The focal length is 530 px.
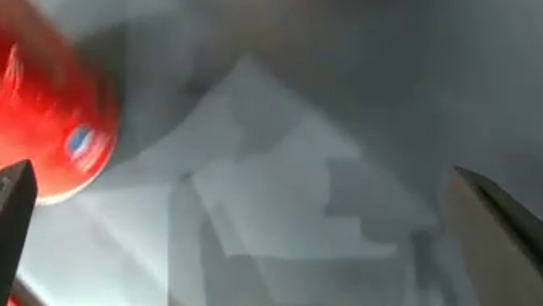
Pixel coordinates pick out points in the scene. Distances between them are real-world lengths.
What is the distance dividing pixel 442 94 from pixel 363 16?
0.174 ft

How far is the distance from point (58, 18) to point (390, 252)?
195 mm

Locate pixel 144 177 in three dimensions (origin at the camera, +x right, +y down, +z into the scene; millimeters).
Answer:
(-59, 11, 236)

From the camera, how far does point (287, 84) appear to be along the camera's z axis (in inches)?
10.05

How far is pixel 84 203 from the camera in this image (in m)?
0.23

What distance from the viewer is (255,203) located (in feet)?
0.77

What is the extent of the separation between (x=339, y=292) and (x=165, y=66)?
0.13m

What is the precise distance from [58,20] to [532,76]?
0.749 feet

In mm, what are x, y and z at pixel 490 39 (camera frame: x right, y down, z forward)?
(102, -53, 268)

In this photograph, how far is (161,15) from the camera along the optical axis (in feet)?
0.86

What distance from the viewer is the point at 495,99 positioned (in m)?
0.26

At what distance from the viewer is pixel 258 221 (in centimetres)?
23.3

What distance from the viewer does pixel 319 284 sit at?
0.23 meters

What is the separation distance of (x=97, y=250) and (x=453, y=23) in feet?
0.65

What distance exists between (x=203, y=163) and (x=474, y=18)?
147mm

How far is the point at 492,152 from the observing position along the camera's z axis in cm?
25.0

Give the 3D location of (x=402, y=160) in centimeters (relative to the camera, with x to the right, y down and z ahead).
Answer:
(5.7, 0.4, 24.6)

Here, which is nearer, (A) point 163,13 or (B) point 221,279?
(B) point 221,279

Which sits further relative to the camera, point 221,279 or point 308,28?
point 308,28

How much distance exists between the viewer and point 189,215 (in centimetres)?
23.2
